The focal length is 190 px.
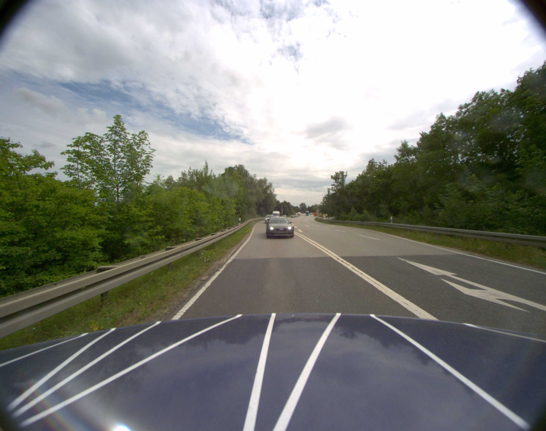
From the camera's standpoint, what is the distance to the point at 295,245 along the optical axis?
10.3 metres

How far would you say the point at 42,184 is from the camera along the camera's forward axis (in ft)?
14.0

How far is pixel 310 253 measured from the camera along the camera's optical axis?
8232mm

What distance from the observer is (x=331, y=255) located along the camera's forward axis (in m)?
7.69

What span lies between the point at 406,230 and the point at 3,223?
18441 millimetres

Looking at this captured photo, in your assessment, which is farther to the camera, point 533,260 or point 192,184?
point 192,184

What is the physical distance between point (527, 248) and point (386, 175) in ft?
99.1

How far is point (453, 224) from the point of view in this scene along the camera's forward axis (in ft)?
37.4

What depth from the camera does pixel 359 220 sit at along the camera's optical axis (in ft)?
92.0

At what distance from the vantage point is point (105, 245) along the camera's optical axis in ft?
18.2

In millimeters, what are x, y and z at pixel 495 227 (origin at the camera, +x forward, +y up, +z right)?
(8569, -444, 9892)

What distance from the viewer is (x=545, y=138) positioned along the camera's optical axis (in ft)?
33.7

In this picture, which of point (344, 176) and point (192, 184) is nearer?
point (192, 184)

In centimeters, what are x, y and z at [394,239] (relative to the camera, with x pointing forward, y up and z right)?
(1232, -138, 777)

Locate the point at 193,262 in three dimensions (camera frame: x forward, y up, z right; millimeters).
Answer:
(6254, -1468, -2612)

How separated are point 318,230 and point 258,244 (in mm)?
9627

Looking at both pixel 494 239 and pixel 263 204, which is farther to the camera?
pixel 263 204

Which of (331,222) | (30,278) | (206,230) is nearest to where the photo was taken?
(30,278)

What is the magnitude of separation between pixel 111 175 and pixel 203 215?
579 cm

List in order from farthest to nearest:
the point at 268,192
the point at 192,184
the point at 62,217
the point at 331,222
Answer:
the point at 268,192 → the point at 331,222 → the point at 192,184 → the point at 62,217

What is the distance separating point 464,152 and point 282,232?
1596 centimetres

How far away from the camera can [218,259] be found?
713 cm

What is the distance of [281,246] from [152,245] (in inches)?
228
